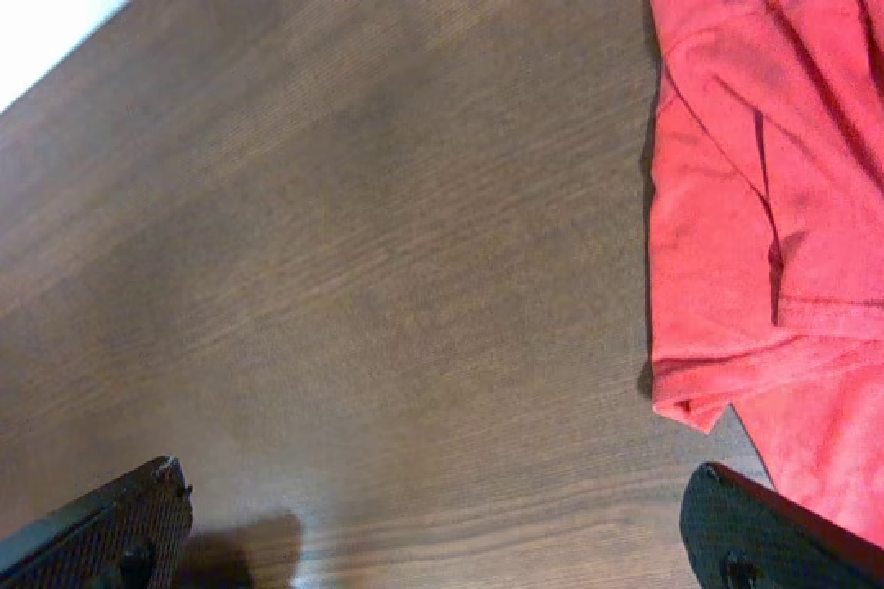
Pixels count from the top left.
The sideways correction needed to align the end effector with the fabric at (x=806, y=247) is 160 mm to the right.
